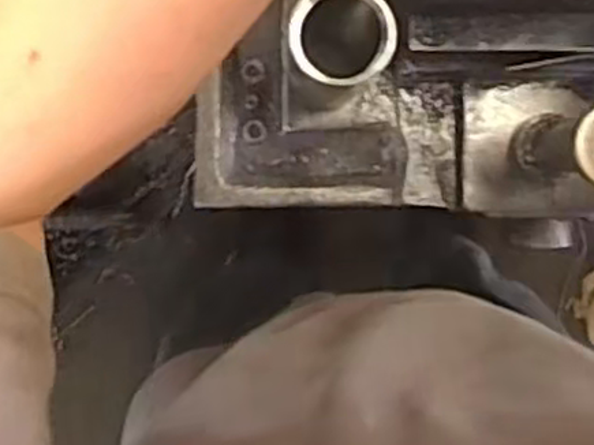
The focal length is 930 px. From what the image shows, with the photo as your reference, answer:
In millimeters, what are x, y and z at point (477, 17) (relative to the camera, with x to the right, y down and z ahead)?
(94, -107, 472)

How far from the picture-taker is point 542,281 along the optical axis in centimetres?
143.8

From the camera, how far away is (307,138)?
55.8 centimetres

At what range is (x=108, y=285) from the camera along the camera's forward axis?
149.5 cm

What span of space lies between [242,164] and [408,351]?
0.685 feet

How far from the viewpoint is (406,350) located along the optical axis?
389 millimetres

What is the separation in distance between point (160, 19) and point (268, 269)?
3.807ft

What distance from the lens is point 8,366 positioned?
0.256 meters

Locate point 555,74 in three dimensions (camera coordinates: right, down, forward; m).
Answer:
(0.147, -0.084, 0.517)

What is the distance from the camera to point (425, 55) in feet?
1.673

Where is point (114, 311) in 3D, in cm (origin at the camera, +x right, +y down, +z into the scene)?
(-29.1, 14.0, 151.0)

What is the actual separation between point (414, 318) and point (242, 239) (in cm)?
98.7

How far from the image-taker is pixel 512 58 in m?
0.496

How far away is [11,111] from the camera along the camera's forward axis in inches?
9.79

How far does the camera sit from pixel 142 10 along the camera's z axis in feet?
0.827
